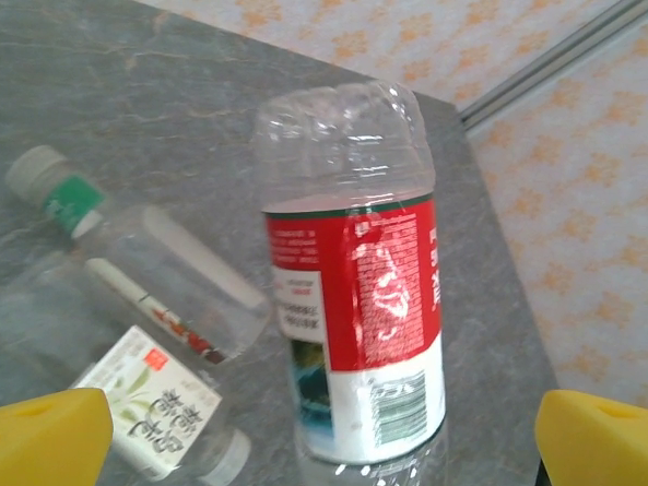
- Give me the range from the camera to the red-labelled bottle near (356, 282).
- About 135 mm.
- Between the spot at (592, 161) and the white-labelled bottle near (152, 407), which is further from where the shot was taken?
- The spot at (592, 161).
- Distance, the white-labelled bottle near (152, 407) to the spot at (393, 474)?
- About 179 mm.
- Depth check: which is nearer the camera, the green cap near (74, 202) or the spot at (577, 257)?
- The green cap near (74, 202).
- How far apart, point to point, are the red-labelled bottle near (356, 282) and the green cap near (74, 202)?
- About 243 mm.
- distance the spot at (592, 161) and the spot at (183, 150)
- About 628 mm.
